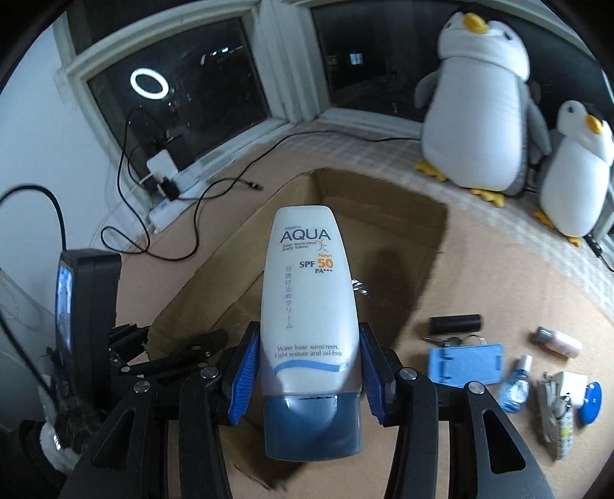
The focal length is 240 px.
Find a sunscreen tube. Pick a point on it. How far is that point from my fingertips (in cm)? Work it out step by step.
Where the fingertips would meet: at (309, 332), depth ≈ 12.9 cm
Sunscreen tube: at (310, 347), depth ≈ 9.5 cm
Forward = object depth - fingertip depth = 9.5 - 12.9 = -3.4 cm
Right of the fingertips ≈ 0.0 cm
Down from the fingertips ≈ -0.3 cm
Distance = √(forward² + right² + down²) = √((-3.4)² + 0.0² + (-0.3)²) = 3.4 cm
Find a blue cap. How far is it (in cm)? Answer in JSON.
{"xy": [303, 427], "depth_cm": 7.9}
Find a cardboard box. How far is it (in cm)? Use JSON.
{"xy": [391, 227], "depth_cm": 25.1}
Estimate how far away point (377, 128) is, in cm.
43.1
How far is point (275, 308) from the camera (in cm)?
10.7
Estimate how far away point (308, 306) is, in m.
0.10
